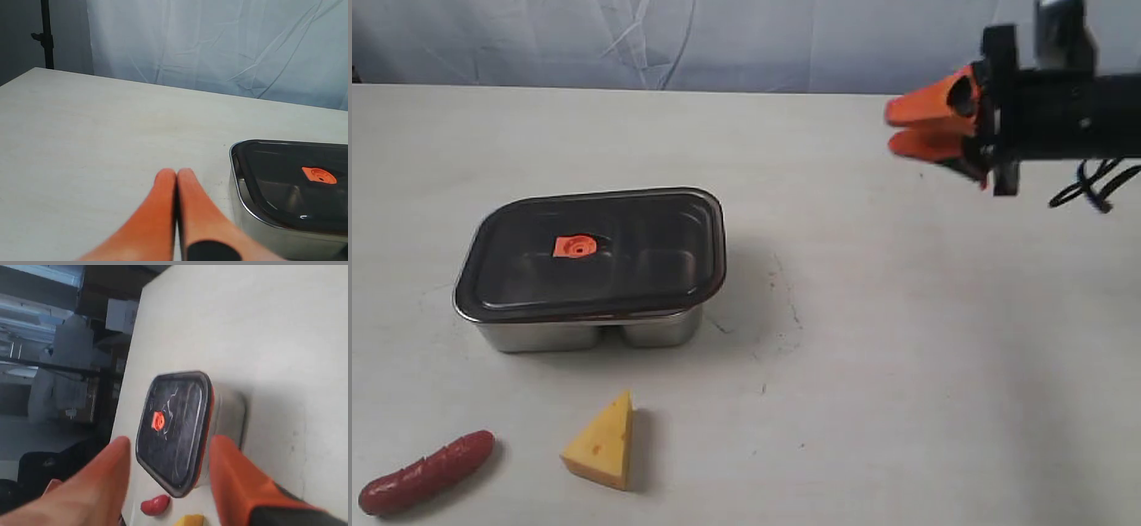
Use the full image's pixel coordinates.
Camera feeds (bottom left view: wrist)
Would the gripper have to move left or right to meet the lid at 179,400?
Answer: right
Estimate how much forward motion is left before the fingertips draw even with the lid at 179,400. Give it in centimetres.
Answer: 23.8
